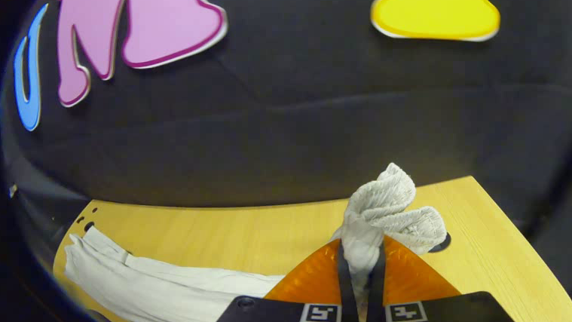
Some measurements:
I need to know which is nearer the camera, the point at (167, 38) or the point at (255, 221). Answer: the point at (167, 38)
how far is the point at (460, 144) from the point at (487, 7) in real life Answer: 239 mm
Is the point at (365, 90) less than 200 mm from the camera? (Y/N) Answer: N
Compute the depth of the point at (522, 226) in camera coordinates. Answer: 322 mm
From where this photo was taken, how far away is the point at (487, 7)? Answer: 146 mm
